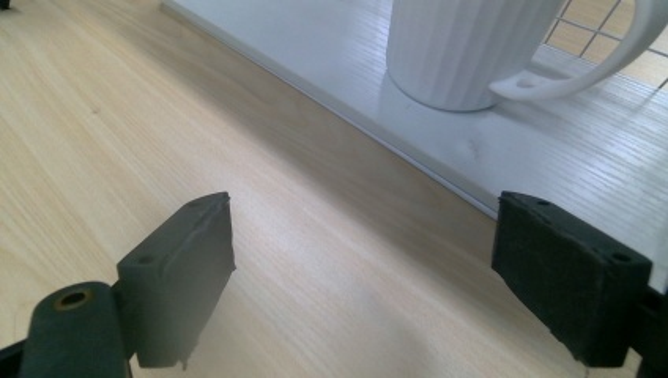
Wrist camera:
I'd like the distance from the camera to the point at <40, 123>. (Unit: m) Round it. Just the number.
0.22
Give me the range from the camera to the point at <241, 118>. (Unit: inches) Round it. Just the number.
9
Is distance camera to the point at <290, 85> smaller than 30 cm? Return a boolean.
true
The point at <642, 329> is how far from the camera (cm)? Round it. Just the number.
6
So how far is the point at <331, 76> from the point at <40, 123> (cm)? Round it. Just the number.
19
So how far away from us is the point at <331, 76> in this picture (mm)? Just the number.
220
